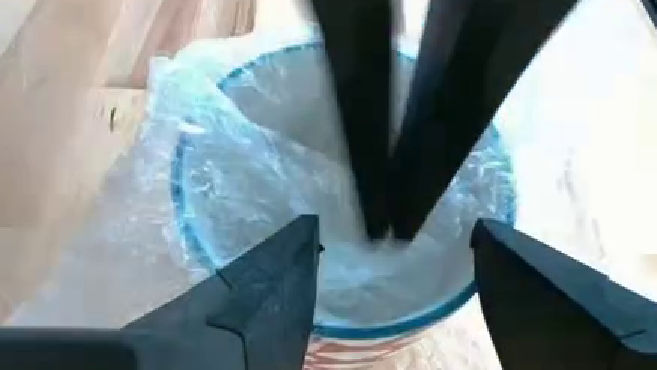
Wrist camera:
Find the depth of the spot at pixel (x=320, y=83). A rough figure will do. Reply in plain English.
Approximately 12 centimetres.
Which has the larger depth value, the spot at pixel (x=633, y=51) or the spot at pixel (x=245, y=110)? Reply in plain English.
I'd go with the spot at pixel (x=633, y=51).
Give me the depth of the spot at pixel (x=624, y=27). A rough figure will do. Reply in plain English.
The camera is 32 centimetres from the spot at pixel (x=624, y=27).
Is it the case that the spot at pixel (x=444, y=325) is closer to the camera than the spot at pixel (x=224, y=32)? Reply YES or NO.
YES
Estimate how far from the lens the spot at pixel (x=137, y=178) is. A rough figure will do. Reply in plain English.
Its depth is about 23 centimetres.
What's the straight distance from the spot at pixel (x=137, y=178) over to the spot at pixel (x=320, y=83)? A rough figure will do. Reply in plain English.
The distance is about 14 centimetres.
